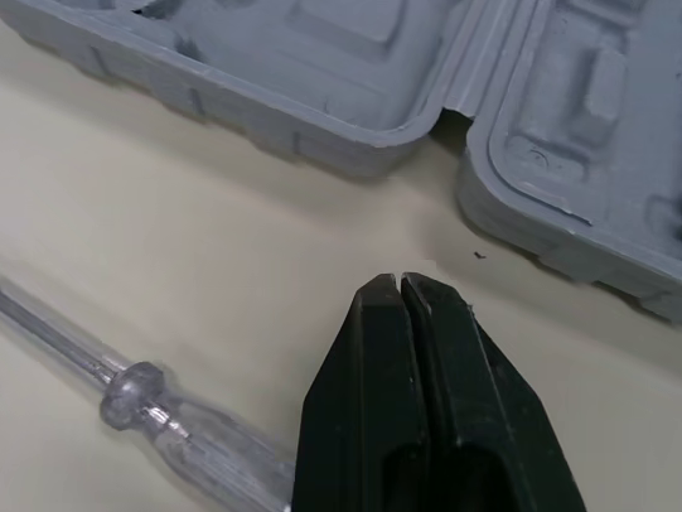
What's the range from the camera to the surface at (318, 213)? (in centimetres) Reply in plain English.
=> Estimated at 12.1cm.
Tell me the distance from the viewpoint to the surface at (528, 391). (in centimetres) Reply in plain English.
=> I'd estimate 6.8cm.
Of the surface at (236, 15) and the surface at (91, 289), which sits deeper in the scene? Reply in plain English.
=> The surface at (236, 15) is the farther one.
